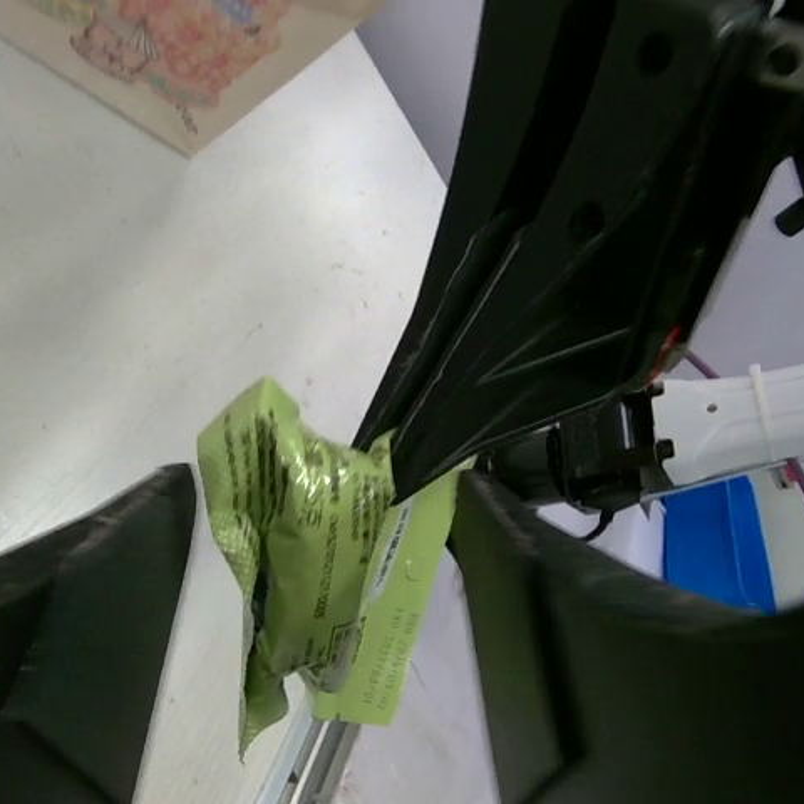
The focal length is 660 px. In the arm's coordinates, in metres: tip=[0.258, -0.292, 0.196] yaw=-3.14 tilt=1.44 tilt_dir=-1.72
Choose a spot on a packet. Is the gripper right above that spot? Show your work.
Packet: pixel (300, 520)
Spot straight below the gripper: (322, 482)
Offset right in the image ≈ -0.010 m
Offset up in the image ≈ -0.012 m
Image right, in the arm's axes = (cos(yaw), sin(yaw)) = (cos(-3.14), sin(-3.14)) = (-1.000, -0.002)
Image up, in the arm's axes = (-sin(yaw), cos(yaw)) = (0.002, -1.000)
Move = offset right · image right + offset up · image up = -0.010 · (-1.000, -0.002) + (-0.012) · (0.002, -1.000) = (0.010, 0.012) m
Target = tip + move = (0.258, -0.292) + (0.010, 0.012) = (0.268, -0.280) m
Length of the move = √(0.010² + 0.012²) = 0.016 m
Lined up (within 0.02 m)? 0.016 < 0.02, so yes
